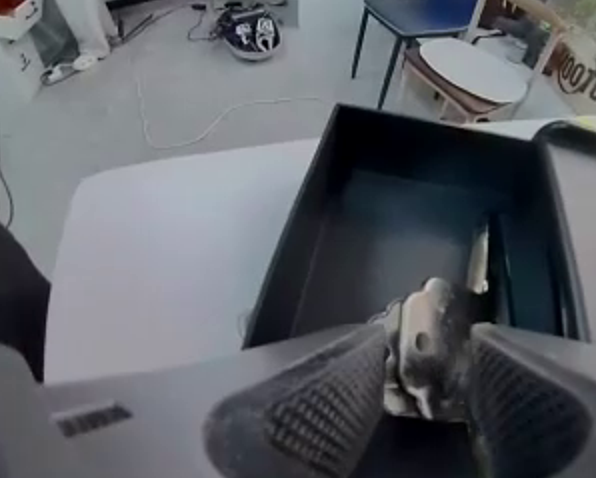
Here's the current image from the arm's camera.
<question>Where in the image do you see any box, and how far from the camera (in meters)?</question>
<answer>column 375, row 207, 0.188 m</answer>
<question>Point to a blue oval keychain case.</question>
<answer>I can't find the blue oval keychain case in this picture.</answer>
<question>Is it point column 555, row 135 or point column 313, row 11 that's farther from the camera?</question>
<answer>Point column 313, row 11 is further.</answer>
